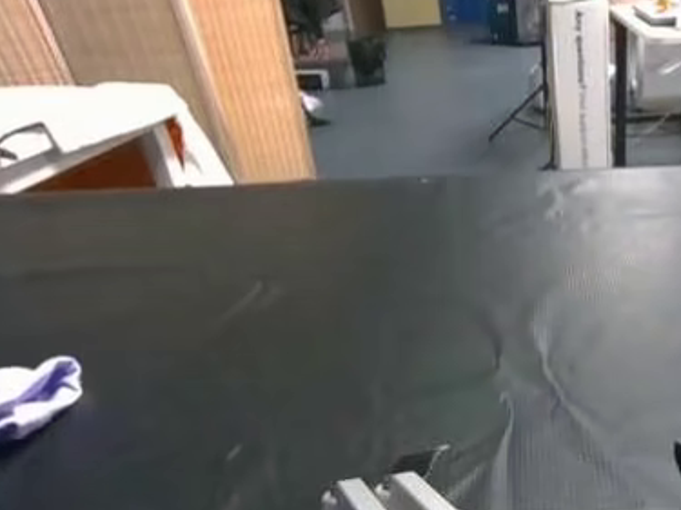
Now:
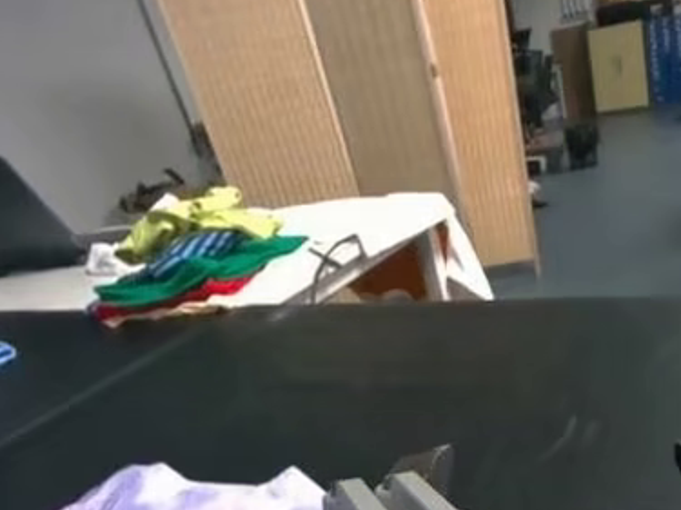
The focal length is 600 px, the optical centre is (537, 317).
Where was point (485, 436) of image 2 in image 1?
[156, 308]
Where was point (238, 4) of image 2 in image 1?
out of view
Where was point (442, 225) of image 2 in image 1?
[172, 123]
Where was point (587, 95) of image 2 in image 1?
[376, 8]
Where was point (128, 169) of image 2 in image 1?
out of view
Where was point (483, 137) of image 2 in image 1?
[240, 35]
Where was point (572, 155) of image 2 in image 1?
[358, 70]
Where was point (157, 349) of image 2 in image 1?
out of view
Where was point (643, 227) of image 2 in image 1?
[429, 148]
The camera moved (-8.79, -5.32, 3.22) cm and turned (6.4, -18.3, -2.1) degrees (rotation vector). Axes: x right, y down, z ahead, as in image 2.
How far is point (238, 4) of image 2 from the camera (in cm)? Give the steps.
Match in image 1: out of view, so can't triangulate
Depth by eye ≈ 217.8 cm
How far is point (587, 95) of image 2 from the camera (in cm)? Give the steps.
Match in image 1: (376, 8)
Lens distortion: small
Without the rotation = (376, 8) rotated by (-6.4, 18.3, 2.1) degrees = (584, 94)
Disparity in x = 584 - 587 = -3 px, too small to triangulate
Depth by eye ≈ 671.9 cm
